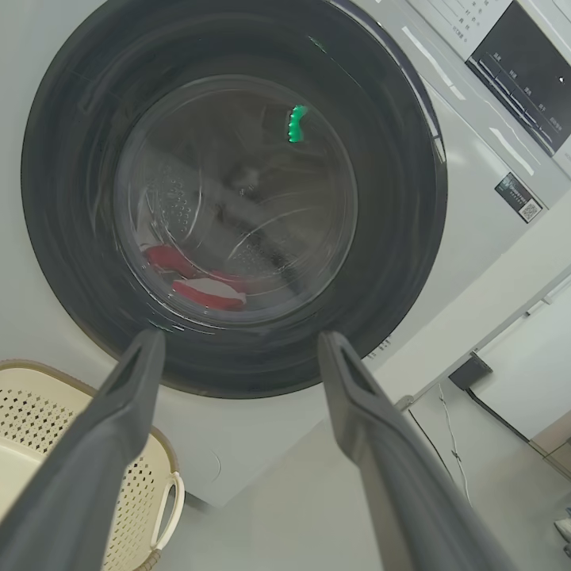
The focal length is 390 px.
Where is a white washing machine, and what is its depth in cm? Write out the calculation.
Pixel: (263, 167)
Endpoints: (18, 56), (452, 300)
Apparent size = sqrt((452 - 18)**2 + (300 - 56)**2) = 498 px
True size ~ 57.3 cm
Distance from the camera = focal length * true size / apparent size = 390 * 57.3 / 498 = 44.9 cm
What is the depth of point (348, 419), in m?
0.080
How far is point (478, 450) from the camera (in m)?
2.317
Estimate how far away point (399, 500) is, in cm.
6.2
